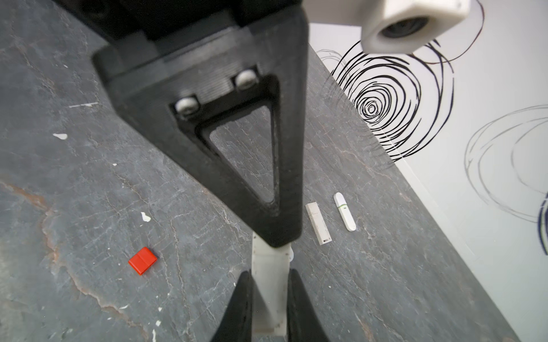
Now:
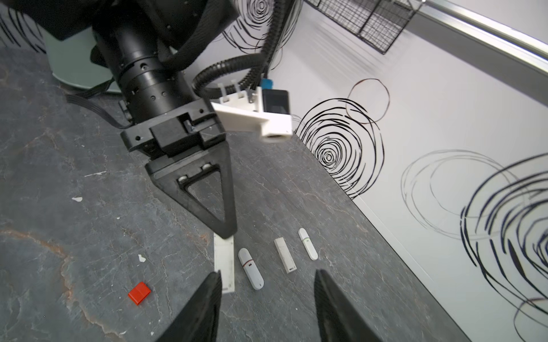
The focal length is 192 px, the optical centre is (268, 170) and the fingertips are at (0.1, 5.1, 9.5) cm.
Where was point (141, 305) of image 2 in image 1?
[146, 275]
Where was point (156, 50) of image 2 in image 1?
out of view
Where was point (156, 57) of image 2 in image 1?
out of view
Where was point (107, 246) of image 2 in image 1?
[101, 199]
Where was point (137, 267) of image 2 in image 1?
[141, 228]
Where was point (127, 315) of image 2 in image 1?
[129, 285]
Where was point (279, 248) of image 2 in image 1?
[312, 215]
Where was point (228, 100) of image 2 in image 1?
out of view
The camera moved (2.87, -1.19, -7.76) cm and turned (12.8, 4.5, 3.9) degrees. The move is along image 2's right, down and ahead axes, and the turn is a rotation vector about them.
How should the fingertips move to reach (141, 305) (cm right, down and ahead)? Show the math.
Same point in image 1: (146, 275)
Lens distortion: small
With the camera's turn undone = (146, 275) rotated by (-12.8, -4.5, -3.9) degrees = (109, 361)
Disparity in y = 361 - 305 = 56 px
Pixels from centre = 361 - 170 = 191 px
Depth = (focal length * move down - pixels from centre * move ahead) / disparity = (192 * (-1.19) - 191 * (-7.76)) / 56 = (-228.48 - (-1482.16)) / 56 = 1253.68 / 56 = 22.4 cm
Right of the camera: about -14.8 cm
Down from the camera: about 14.9 cm
Offset = (right, down, depth) - fingertips = (-14.8, 14.9, 22.4) - (0.1, 5.1, 9.5) = (-14.9, 9.8, 12.9) cm
Would the fingertips close on that exact spot? no
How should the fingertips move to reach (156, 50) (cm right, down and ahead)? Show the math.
Same point in image 1: out of view, so can't triangulate
Depth by eye: about 16.2 cm
Right of the camera: about -9.5 cm
Down from the camera: about -9.4 cm
Offset = (right, down, depth) - fingertips = (-9.5, -9.4, 16.2) - (0.1, 5.1, 9.5) = (-9.6, -14.5, 6.7) cm
Would the fingertips close on that exact spot? no
